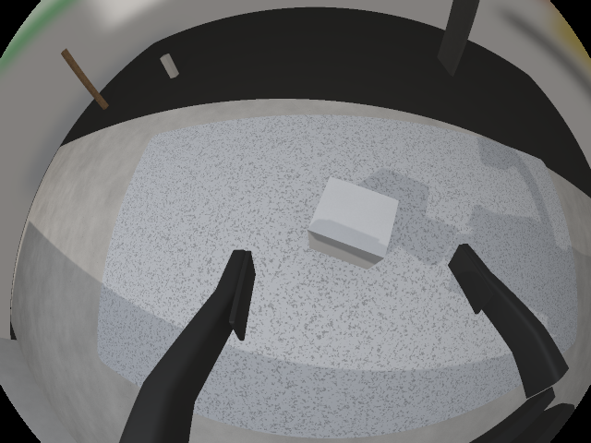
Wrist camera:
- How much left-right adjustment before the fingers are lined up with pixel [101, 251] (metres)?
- 0.258 metres to the left
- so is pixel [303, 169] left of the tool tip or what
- yes
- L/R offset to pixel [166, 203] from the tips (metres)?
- 0.159 metres to the left
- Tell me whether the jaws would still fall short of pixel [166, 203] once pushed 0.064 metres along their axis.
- yes
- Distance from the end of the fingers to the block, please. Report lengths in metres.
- 0.029 metres
